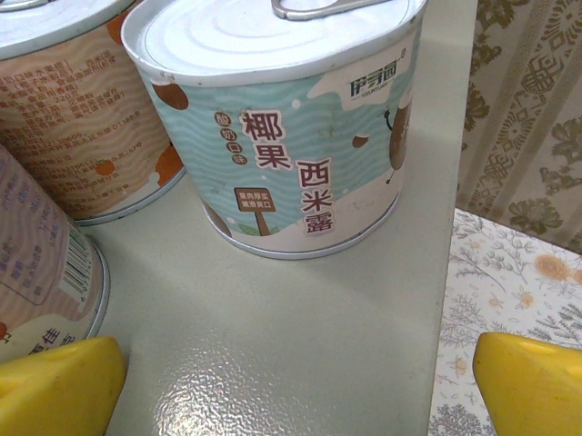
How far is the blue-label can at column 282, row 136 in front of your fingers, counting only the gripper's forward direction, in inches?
0.3 inches
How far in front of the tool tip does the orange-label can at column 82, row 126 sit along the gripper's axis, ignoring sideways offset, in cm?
3.6 centimetres
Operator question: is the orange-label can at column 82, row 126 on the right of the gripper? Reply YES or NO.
NO
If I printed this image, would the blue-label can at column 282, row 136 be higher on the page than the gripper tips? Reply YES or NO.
YES
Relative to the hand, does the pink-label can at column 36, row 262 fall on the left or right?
Left
